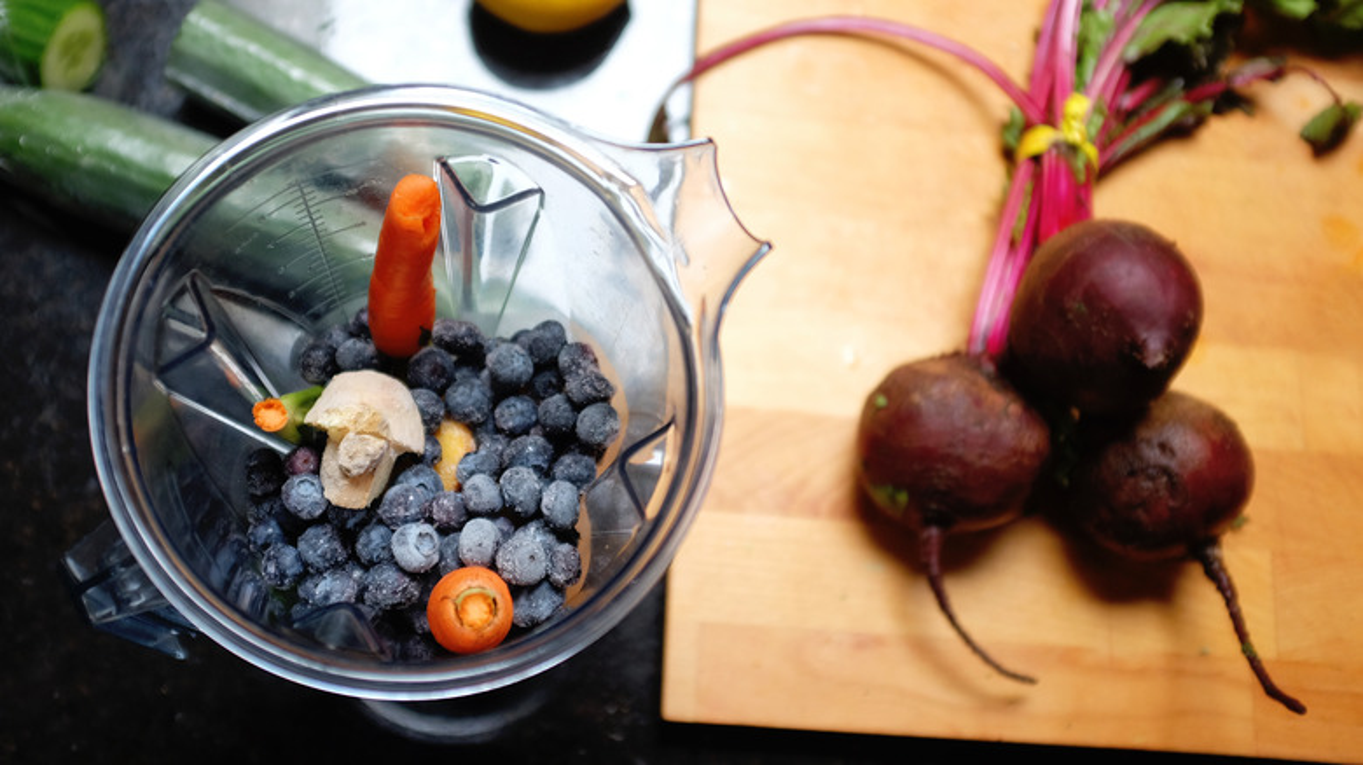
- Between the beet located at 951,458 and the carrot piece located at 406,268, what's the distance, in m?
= 0.195
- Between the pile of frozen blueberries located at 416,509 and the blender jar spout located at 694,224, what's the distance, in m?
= 0.116
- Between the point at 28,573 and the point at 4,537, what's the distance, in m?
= 0.017
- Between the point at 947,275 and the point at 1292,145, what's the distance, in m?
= 0.147
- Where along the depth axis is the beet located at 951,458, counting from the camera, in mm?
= 446
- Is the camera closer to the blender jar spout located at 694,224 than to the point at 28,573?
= yes
